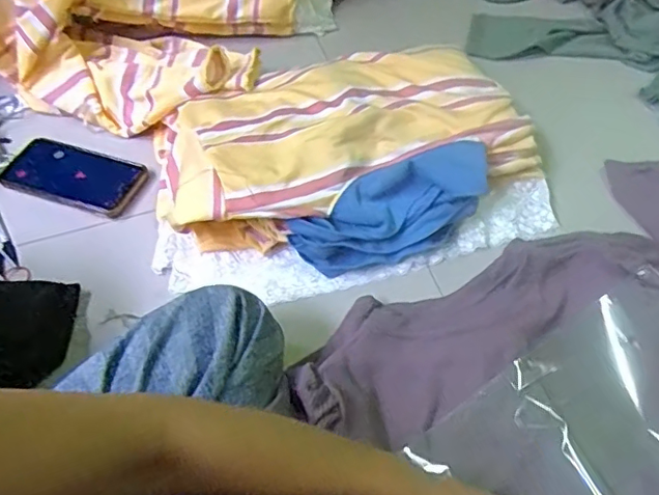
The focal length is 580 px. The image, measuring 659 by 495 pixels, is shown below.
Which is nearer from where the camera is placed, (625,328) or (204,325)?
(204,325)

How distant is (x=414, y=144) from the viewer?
0.64m

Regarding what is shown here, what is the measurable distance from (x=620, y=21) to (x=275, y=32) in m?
0.54

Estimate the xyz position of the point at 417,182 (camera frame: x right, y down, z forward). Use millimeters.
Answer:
(96, -72, 620)

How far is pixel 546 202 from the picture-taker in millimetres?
678

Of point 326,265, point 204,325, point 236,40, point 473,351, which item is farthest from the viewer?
point 236,40

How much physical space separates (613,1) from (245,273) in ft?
2.38

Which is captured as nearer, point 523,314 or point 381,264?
point 523,314

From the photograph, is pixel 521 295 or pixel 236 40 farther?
pixel 236 40

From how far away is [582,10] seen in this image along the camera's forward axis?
882 mm

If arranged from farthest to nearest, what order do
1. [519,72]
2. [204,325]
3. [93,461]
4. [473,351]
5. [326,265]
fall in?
[519,72] > [326,265] > [473,351] > [204,325] > [93,461]

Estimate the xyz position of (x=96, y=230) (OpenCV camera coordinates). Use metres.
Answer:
(-0.266, -0.021, 0.690)

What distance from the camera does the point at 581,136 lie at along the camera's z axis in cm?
72.4

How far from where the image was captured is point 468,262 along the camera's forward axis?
0.66 metres

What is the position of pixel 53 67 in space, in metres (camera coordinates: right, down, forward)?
(-0.351, -0.231, 0.757)

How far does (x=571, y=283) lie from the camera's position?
0.59 meters

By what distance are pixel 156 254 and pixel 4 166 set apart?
0.782ft

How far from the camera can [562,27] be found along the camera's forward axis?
86.7 centimetres

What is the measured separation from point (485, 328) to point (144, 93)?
52.3 centimetres

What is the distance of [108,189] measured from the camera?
2.345ft

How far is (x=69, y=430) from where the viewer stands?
28.2cm

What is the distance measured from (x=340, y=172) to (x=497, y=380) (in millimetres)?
265

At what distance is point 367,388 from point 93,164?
45.0 cm
